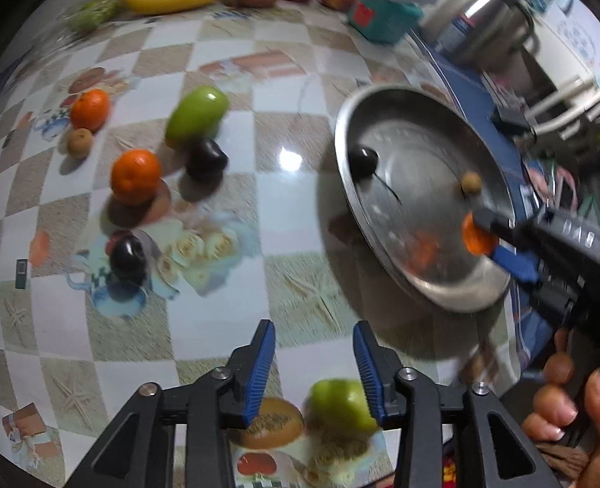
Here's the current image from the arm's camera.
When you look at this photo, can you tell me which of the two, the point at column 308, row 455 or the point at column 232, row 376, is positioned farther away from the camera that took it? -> point at column 308, row 455
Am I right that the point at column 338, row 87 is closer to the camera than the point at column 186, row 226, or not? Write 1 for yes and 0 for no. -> 0
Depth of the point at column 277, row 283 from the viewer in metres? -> 0.161
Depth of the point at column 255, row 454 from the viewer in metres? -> 0.119
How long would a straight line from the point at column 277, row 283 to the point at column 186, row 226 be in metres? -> 0.073
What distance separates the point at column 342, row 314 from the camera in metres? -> 0.166
